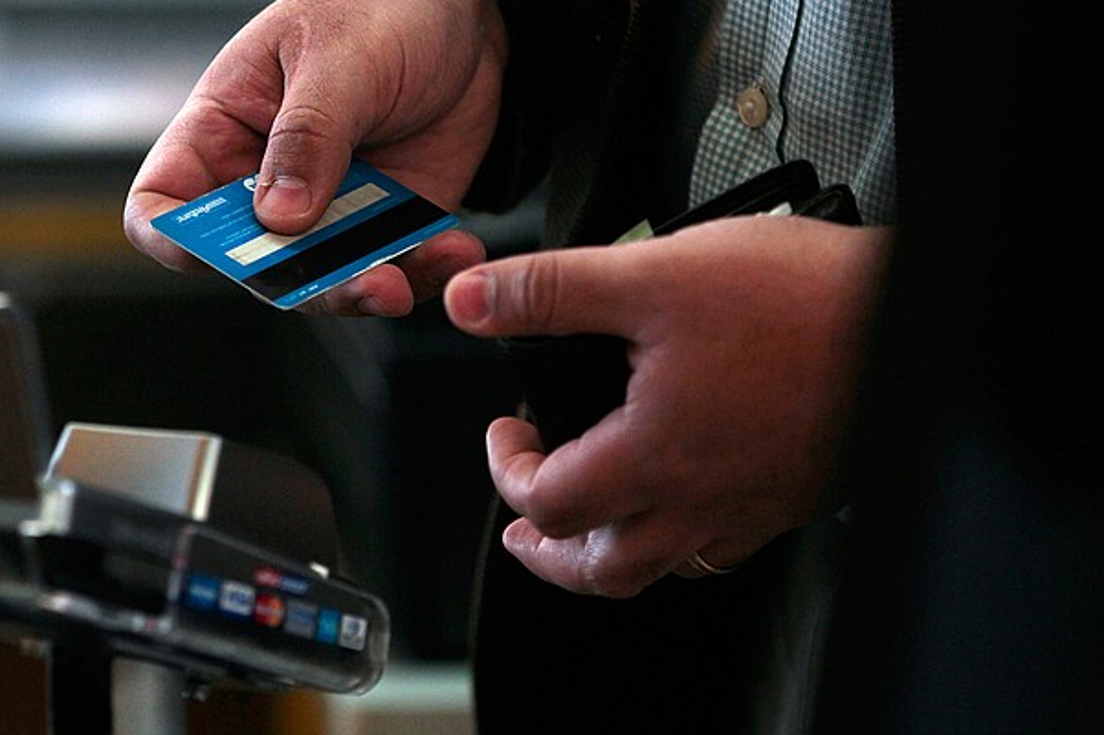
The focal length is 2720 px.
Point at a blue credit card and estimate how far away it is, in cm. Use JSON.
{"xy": [314, 252], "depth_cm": 89.7}
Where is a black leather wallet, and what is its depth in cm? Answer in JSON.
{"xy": [598, 362], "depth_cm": 77.6}
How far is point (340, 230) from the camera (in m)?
0.915
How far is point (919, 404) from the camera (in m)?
0.508
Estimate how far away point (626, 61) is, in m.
0.949
